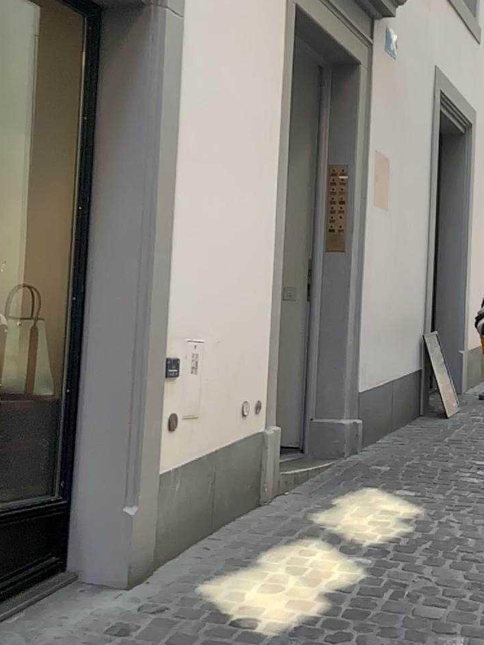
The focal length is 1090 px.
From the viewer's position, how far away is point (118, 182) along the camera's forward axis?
3.90 metres

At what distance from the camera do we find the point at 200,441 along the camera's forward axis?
4393mm

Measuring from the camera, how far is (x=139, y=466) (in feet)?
12.7

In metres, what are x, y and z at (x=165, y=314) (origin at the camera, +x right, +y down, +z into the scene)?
(-0.28, -0.03, 3.98)

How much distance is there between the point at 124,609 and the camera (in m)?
3.59

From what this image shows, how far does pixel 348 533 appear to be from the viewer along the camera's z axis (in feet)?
14.8

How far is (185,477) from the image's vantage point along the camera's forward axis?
14.1 feet

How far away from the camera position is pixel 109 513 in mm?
3855

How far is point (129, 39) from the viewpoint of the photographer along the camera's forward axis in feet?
12.8

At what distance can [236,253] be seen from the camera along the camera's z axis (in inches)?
180

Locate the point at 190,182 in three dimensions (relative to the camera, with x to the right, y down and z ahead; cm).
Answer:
(-19, -53, 413)
